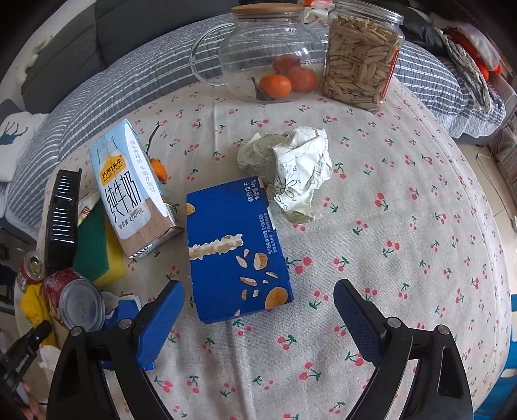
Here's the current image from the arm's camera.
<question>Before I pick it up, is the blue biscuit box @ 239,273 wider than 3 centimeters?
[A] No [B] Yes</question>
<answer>[B] Yes</answer>
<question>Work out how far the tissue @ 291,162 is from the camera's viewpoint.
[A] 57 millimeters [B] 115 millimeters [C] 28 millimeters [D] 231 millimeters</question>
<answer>[B] 115 millimeters</answer>
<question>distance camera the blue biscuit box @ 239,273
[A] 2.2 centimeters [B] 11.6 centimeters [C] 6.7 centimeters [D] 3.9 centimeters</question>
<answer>[B] 11.6 centimeters</answer>
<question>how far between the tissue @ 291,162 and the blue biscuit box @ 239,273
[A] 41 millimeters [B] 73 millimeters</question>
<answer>[B] 73 millimeters</answer>
